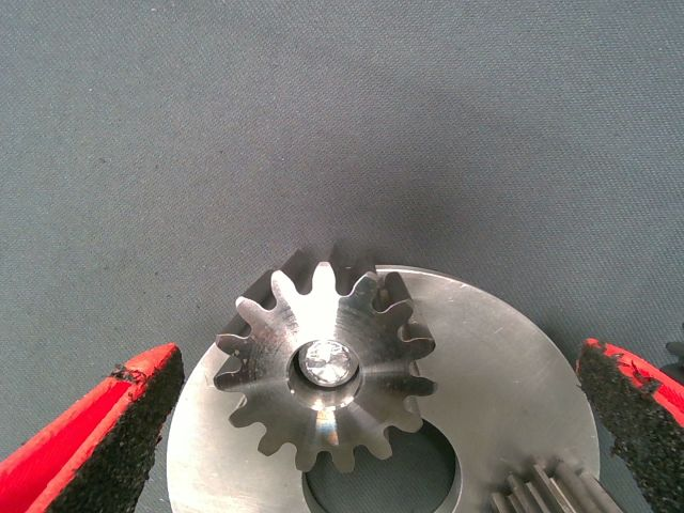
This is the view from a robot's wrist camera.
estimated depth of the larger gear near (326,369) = 0.096 metres
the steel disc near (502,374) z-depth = 0.119 metres
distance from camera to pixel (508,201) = 0.128 metres
